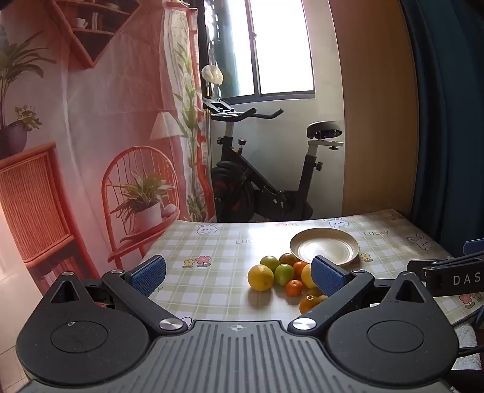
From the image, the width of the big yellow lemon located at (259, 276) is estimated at 54 mm.
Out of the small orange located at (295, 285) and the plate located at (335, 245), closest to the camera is the small orange.
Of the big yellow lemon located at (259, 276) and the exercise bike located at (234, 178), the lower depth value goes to the big yellow lemon.
